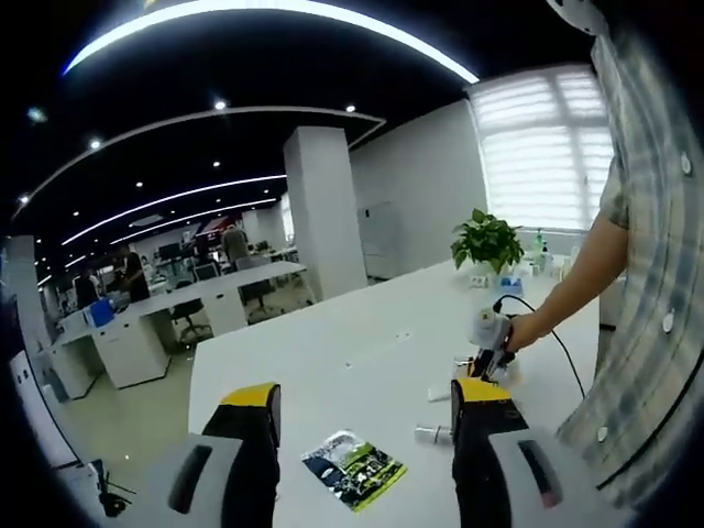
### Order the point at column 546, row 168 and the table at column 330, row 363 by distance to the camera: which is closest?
table at column 330, row 363

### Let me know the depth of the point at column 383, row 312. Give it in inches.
36.7

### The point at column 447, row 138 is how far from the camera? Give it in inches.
90.1

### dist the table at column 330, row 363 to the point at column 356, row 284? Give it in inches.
95.3

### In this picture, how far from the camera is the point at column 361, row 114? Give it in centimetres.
251.0

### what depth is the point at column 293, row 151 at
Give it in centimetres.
261.8

